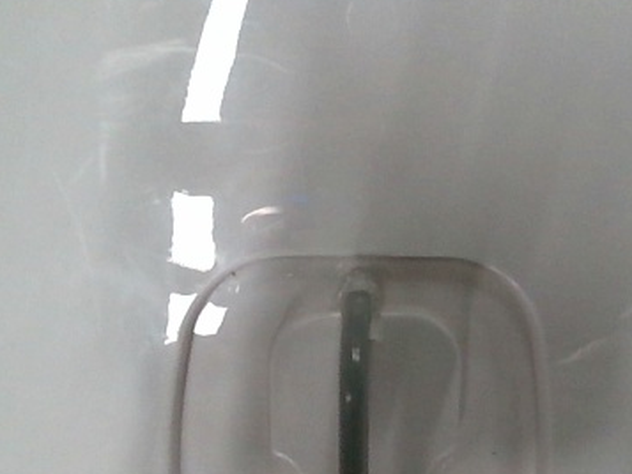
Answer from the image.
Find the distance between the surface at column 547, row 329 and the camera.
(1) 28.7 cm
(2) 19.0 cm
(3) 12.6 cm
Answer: (2) 19.0 cm
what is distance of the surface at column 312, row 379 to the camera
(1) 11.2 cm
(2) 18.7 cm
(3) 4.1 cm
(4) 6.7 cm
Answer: (2) 18.7 cm
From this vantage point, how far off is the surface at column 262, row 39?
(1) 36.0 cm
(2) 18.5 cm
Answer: (2) 18.5 cm
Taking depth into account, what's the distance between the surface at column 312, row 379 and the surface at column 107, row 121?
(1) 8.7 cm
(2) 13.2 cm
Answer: (1) 8.7 cm
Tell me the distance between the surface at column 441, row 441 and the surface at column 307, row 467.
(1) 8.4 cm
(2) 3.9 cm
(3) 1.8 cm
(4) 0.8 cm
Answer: (2) 3.9 cm
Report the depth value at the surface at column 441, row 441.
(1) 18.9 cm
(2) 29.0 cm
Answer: (1) 18.9 cm
